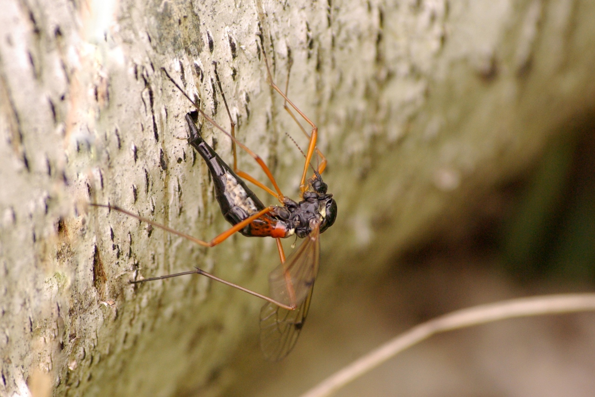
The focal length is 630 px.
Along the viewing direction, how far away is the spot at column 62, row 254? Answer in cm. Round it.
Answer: 5 centimetres
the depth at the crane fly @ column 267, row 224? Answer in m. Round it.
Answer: 0.07 metres
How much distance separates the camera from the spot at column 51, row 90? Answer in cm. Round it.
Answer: 5 centimetres
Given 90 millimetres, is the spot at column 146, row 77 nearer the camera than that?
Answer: yes
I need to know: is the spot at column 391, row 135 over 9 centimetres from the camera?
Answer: no
